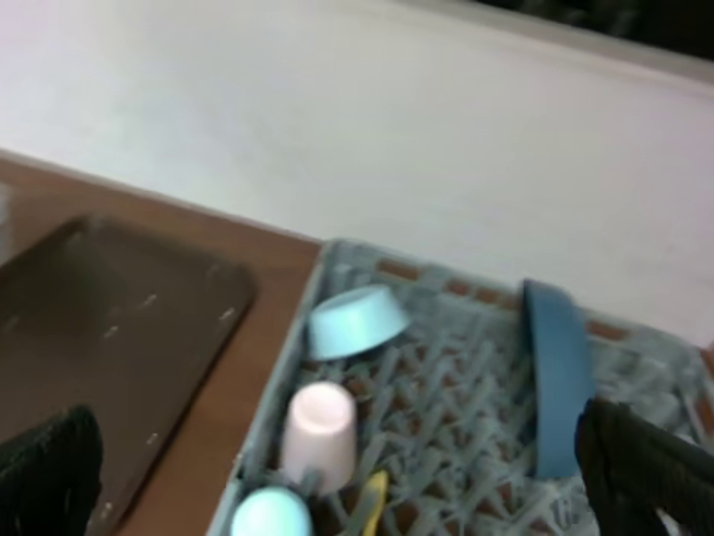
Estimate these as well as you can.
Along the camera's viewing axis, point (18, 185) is 73.2 cm out.
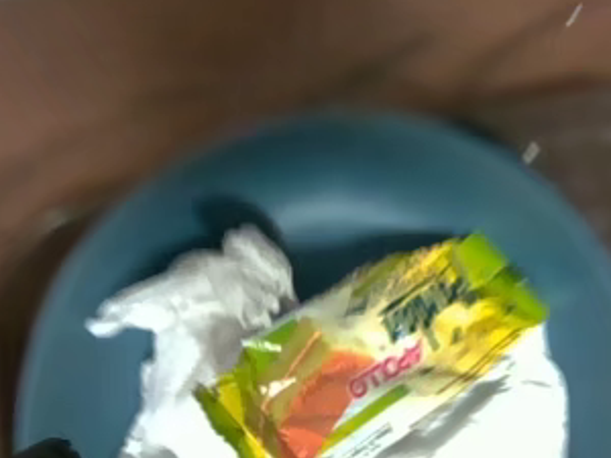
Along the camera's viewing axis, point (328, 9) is 29.9 cm out.
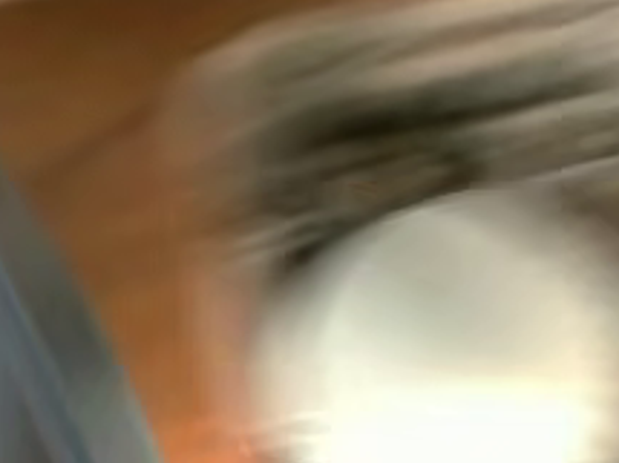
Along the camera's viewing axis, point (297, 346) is 39.4 cm out.
